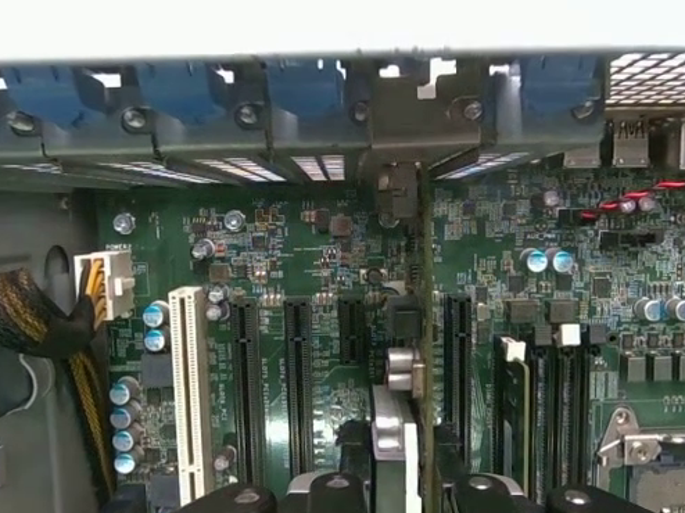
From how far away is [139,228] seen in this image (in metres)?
0.21

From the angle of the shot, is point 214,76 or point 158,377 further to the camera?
point 158,377

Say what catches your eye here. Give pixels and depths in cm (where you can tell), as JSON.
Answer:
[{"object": "white connector strip", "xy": [186, 393], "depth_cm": 20.3}, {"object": "gpu", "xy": [395, 455]}, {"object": "green motherboard", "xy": [590, 269], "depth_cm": 20.9}]

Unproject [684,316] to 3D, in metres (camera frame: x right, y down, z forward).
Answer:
(0.132, 0.023, 0.204)

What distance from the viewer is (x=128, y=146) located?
0.10 metres

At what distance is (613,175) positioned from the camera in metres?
0.20

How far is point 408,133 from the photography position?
0.10 m

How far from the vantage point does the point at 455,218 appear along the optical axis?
0.21 m

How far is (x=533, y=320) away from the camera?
0.21m

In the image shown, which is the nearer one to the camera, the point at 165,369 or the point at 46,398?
the point at 46,398

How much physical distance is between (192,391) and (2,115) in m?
0.13

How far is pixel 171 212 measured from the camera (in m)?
0.21

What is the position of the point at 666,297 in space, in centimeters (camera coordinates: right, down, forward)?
(12.8, 1.6, 20.9)

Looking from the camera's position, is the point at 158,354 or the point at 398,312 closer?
the point at 398,312

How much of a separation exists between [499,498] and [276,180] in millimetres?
129

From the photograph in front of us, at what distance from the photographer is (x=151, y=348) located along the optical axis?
8.13 inches

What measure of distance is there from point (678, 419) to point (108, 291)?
0.22 metres

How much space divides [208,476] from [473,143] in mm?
168
